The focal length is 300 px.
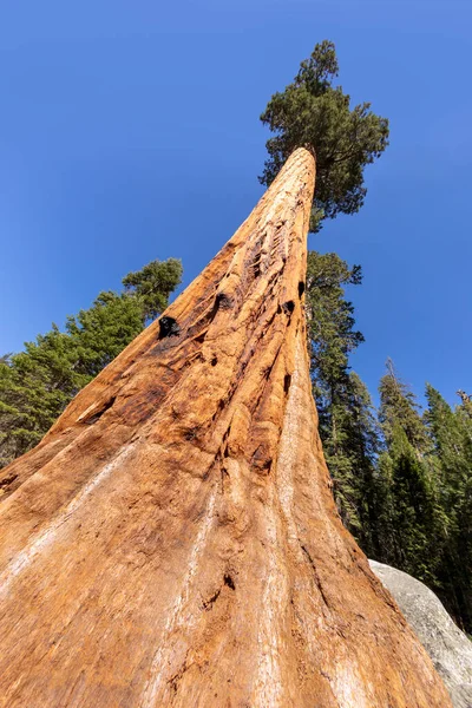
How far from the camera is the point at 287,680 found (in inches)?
61.8

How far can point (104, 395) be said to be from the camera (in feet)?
9.68

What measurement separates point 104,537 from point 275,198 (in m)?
5.74

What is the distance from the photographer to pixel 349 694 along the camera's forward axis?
5.24ft

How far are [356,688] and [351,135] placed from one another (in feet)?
48.1

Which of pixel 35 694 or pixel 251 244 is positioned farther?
pixel 251 244

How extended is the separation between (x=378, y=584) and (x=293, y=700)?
123 centimetres

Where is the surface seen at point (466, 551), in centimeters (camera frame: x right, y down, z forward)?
(1147, 982, 1491)

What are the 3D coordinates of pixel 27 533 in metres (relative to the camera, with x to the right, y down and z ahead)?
(-1.23, 1.07, 1.78)

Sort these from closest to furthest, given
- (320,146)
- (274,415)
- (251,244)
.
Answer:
1. (274,415)
2. (251,244)
3. (320,146)

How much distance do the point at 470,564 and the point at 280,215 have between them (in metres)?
19.1

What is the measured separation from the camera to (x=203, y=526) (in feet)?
7.01

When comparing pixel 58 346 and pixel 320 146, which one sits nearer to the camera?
pixel 320 146

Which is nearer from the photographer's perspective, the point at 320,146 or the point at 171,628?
the point at 171,628

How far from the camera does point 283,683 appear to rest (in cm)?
154

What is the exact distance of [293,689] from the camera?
5.08ft

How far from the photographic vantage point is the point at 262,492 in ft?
8.50

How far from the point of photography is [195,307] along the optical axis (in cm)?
395

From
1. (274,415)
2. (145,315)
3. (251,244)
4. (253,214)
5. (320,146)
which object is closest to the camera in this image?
(274,415)

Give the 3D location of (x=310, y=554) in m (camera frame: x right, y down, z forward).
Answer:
(0.59, 1.58, 2.37)

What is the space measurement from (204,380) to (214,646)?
1.77 metres

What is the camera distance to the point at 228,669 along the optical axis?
1.53m

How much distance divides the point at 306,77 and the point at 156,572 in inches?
678
